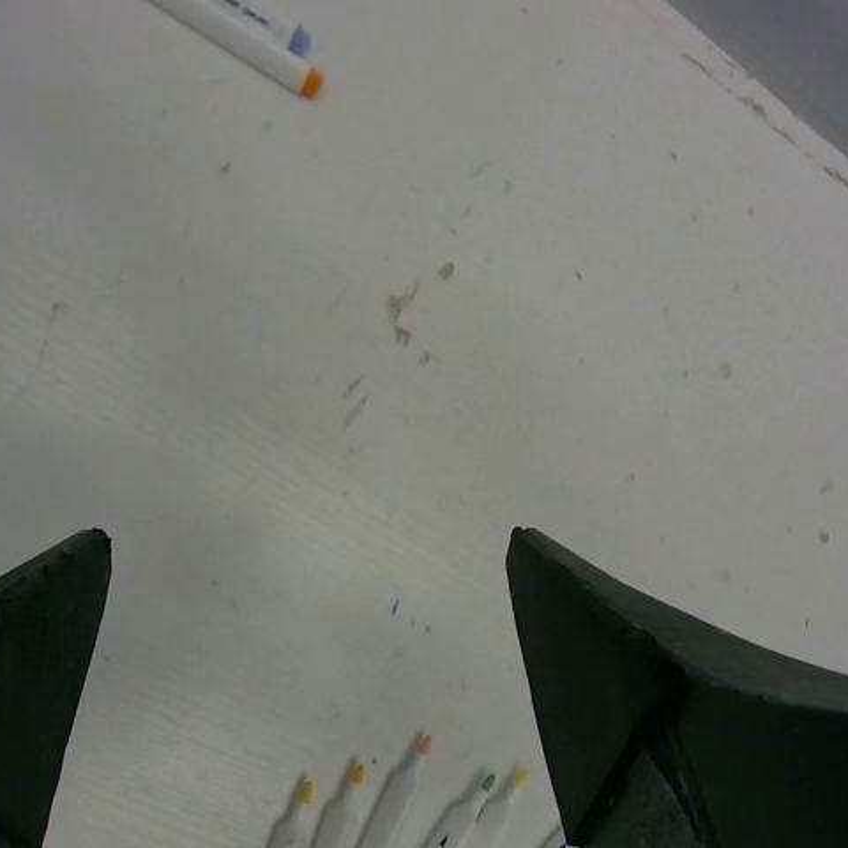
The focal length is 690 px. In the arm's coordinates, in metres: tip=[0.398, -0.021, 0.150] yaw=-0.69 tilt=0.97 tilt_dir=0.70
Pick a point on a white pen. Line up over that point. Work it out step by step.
White pen: pixel (394, 802)
Spot straight below the gripper: (242, 522)
Offset right in the image ≈ 0.065 m
Offset up in the image ≈ -0.115 m
Image right, in the arm's axes = (cos(yaw), sin(yaw)) = (cos(-0.69), sin(-0.69)) = (0.771, -0.637)
Image up, in the arm's axes = (-sin(yaw), cos(yaw)) = (0.637, 0.771)
Move = offset right × image right + offset up × image up = 0.065 × (0.771, -0.637) + (-0.115) × (0.637, 0.771) = (-0.023, -0.130) m
Goal = tip + move = (0.398, -0.021) + (-0.023, -0.130) = (0.375, -0.151) m
Distance to move = √((-0.023)² + (-0.130)²) = 0.132 m
Lined up before the move (within 0.02 m)? 0.132 ≥ 0.02, so no
